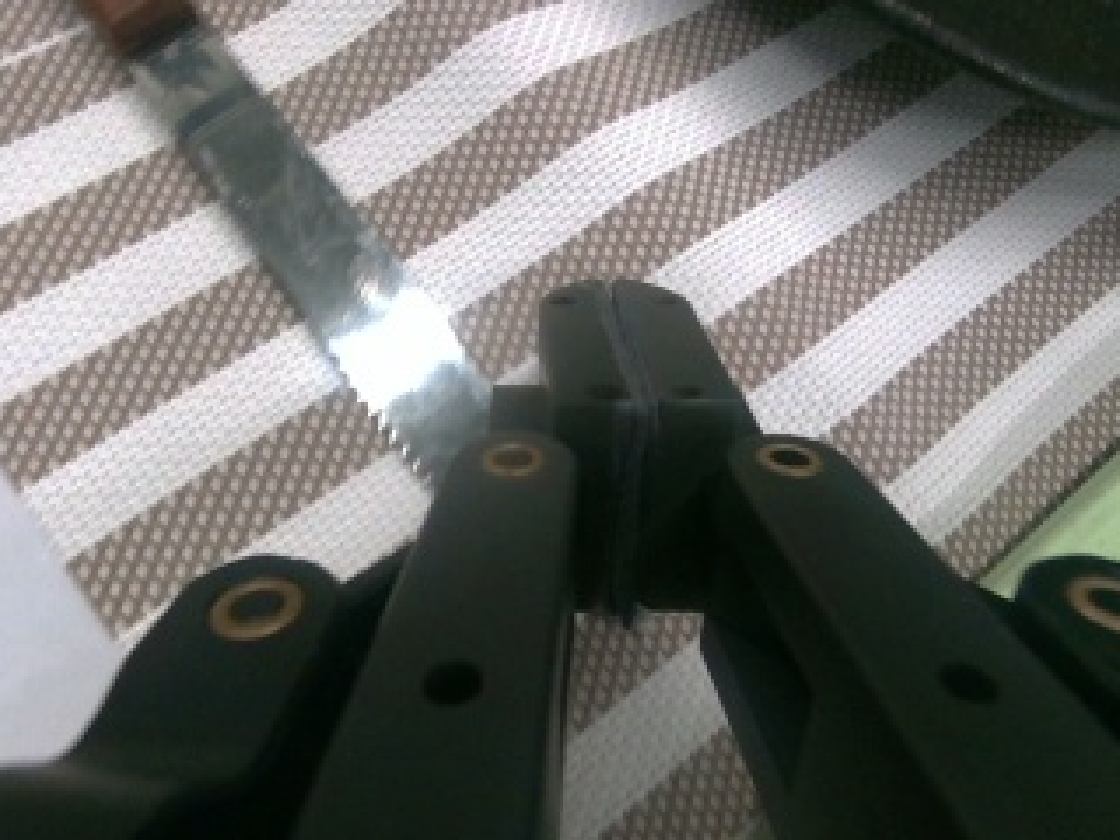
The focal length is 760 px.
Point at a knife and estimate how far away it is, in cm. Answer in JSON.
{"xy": [288, 225], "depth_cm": 10.8}
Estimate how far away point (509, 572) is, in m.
0.063
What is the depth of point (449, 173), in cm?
11.5
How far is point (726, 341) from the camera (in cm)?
11.3
